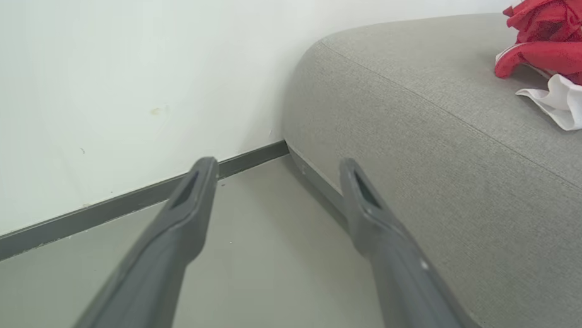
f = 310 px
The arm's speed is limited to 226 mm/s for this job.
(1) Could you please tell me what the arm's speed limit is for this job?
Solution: 226 mm/s.
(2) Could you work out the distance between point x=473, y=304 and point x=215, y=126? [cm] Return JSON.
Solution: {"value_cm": 51.3}
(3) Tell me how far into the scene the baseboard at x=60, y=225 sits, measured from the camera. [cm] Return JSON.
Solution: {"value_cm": 52.2}
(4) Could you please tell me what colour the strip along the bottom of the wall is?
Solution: The strip along the bottom of the wall is dark grey.
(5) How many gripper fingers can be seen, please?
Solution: Two gripper fingers.
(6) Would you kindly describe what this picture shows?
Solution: Gripper fingers reach toward the corner between a white wall and a grey upholstered piece of furniture, with red and white fabric lying on top of it at the right.
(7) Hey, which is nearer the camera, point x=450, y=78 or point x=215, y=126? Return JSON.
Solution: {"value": "point x=450, y=78"}
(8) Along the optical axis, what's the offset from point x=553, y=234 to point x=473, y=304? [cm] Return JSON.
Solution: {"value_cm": 8.4}
